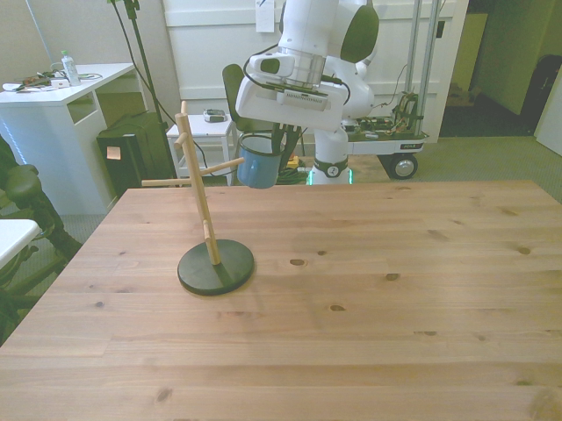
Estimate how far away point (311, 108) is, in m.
0.62
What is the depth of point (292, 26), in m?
0.55
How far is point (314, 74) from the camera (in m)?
0.57
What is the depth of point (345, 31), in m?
0.60
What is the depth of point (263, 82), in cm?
57.5
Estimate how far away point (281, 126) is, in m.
0.64
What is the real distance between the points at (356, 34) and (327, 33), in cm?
8.2
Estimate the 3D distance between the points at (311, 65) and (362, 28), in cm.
12.9
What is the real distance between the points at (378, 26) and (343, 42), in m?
0.07
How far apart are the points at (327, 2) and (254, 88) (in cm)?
17.4
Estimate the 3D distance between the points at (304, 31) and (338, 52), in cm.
11.7
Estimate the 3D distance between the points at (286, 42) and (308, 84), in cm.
7.5
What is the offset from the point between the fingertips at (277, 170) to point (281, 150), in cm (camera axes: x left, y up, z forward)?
-0.7, 3.6, -3.0
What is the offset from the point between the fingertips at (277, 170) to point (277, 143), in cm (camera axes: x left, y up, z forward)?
0.0, 4.8, -3.9
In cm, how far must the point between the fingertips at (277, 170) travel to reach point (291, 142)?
6.6
